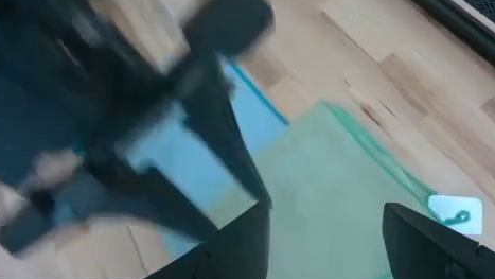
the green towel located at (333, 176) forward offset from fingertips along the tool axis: 24.5 centimetres
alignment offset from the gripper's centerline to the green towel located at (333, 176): right: 3.2 centimetres, down: 9.6 centimetres
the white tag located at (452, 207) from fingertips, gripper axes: right: 14.5 centimetres, down: 11.0 centimetres, forward: 20.3 centimetres
